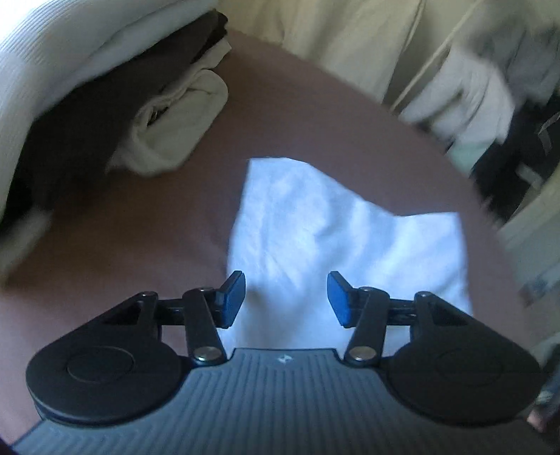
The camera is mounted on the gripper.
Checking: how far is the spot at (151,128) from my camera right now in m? 0.244 metres from the camera.
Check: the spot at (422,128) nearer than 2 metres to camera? yes
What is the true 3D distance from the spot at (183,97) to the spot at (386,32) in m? Just about 0.859 metres.
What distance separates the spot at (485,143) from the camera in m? About 0.998 metres.
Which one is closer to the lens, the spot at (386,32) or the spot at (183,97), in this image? The spot at (183,97) is closer to the camera.
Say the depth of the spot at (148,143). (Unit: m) About 0.236 metres.
